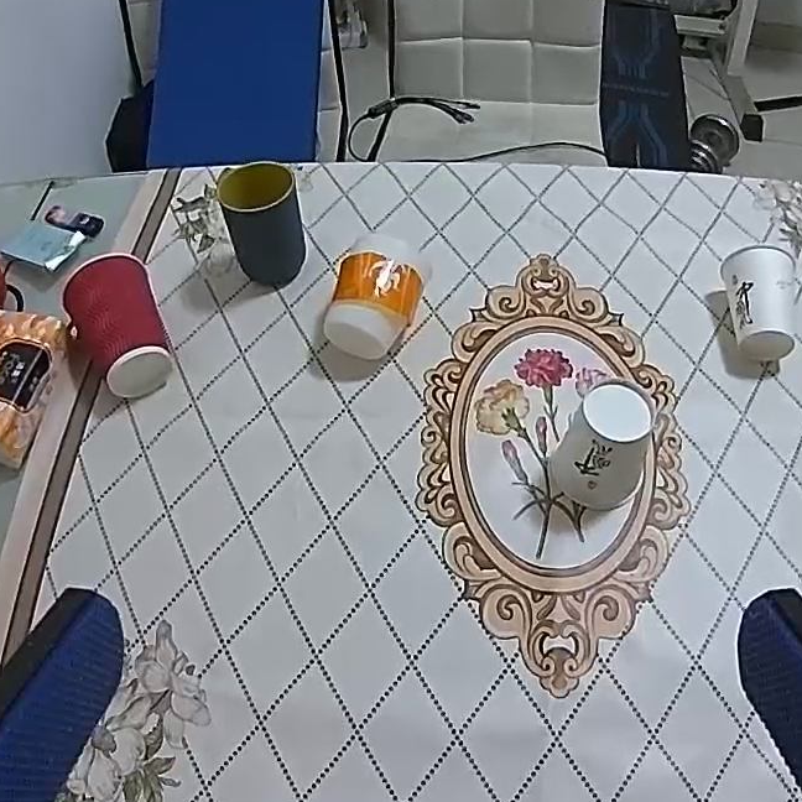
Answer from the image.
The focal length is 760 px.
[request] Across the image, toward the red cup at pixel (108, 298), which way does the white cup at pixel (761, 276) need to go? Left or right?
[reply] Left
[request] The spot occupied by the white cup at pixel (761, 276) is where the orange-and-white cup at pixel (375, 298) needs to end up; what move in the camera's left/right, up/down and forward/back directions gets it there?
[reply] Right 13.5 inches, up 1.0 inches and forward 0.4 inches
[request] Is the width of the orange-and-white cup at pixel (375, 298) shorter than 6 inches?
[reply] Yes
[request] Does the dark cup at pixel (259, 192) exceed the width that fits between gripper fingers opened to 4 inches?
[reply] No
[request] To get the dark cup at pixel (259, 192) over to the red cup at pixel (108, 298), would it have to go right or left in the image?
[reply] Left
